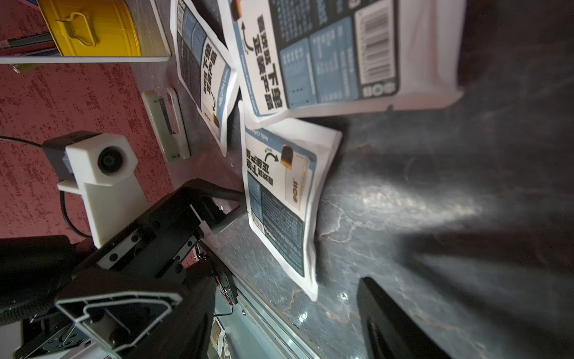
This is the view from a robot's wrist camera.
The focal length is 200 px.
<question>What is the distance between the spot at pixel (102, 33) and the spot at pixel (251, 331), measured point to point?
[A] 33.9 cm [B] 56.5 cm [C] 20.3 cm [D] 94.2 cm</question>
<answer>[B] 56.5 cm</answer>
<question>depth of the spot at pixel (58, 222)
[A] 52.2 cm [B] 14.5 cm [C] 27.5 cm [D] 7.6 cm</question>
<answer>[A] 52.2 cm</answer>
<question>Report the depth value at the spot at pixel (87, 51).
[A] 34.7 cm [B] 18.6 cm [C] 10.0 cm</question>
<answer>[A] 34.7 cm</answer>
